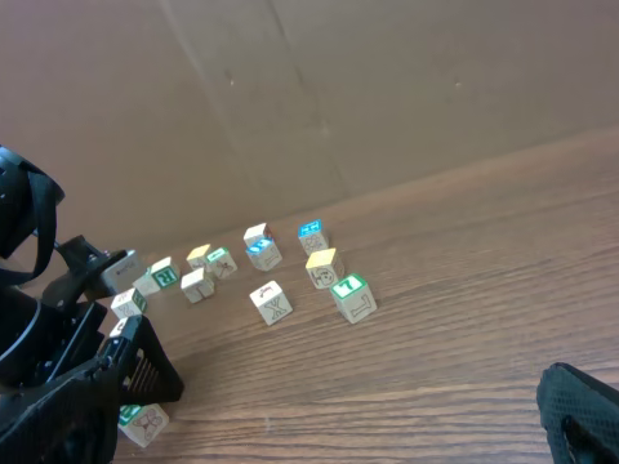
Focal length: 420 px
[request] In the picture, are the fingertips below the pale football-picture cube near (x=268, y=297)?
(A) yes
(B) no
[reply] A
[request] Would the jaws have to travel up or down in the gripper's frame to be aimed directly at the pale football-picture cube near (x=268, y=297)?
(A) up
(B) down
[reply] B
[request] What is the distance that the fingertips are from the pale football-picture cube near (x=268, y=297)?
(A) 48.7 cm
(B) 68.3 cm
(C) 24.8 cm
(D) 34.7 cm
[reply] D
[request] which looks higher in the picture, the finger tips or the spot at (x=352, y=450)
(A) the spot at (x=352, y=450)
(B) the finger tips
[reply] B
